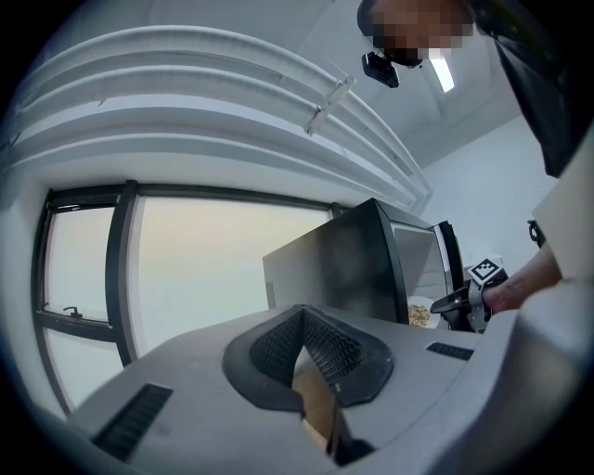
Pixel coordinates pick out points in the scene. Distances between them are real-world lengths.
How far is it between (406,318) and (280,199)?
1.078m

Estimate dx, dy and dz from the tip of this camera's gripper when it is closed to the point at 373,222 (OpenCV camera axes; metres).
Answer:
(0.061, -0.068, 0.011)

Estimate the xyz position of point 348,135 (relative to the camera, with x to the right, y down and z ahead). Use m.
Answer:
(0.341, -0.709, 0.825)

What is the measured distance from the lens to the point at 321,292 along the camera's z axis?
0.178 m

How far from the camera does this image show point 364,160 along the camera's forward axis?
122.0 centimetres

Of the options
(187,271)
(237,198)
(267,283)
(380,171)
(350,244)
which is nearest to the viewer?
(350,244)

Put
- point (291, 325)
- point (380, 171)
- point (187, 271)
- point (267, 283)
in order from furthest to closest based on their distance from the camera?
point (380, 171) → point (187, 271) → point (267, 283) → point (291, 325)

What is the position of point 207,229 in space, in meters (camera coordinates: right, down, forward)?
(-0.572, -0.049, 0.782)

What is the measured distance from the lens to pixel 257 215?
0.985 meters

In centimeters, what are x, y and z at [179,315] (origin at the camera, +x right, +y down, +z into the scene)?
(-64.9, 42.7, 56.4)

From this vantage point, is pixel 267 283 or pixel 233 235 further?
pixel 233 235

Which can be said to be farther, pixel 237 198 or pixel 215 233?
pixel 237 198

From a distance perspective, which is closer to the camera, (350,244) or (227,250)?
(350,244)

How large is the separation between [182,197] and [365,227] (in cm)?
106.6

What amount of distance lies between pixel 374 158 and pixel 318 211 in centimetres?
71.1

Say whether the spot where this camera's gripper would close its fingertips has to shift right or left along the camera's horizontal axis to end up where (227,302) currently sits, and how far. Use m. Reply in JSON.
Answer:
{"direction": "left", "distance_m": 0.421}

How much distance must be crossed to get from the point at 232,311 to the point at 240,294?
0.109 metres

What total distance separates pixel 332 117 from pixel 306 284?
0.961m

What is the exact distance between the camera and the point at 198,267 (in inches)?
27.33

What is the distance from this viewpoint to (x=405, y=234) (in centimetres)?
17.9

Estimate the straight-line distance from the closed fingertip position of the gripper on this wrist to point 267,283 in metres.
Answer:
0.275

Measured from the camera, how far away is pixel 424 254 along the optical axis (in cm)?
34.5

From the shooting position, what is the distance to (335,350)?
0.070 m

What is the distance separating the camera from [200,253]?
2.375 feet

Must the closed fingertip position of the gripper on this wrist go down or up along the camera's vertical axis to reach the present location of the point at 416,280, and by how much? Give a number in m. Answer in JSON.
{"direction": "down", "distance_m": 0.085}

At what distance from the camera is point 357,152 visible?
982 mm

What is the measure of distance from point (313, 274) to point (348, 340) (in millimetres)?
132
